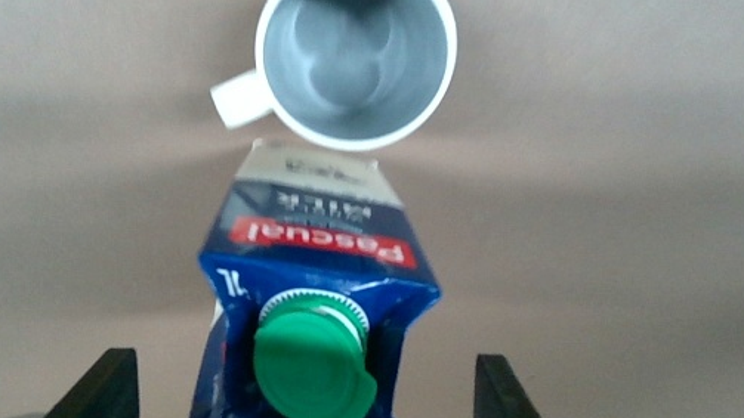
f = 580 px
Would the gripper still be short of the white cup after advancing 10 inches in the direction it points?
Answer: no
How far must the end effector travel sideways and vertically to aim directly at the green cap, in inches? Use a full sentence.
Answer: The lateral and vertical move bringing the gripper in line with the green cap is 0.1 inches right and 0.7 inches up.
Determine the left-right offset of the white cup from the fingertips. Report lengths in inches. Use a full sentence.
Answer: For the fingers to line up with the white cup, the hand should shift 0.7 inches right.
